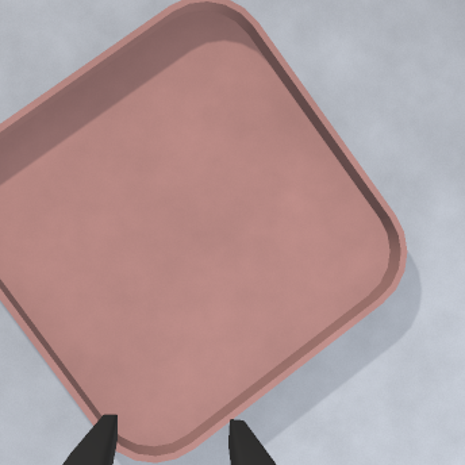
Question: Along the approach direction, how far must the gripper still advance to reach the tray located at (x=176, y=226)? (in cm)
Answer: about 19.8 cm

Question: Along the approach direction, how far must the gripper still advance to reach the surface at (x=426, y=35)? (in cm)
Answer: about 25.8 cm

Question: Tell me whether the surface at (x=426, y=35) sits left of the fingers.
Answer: no

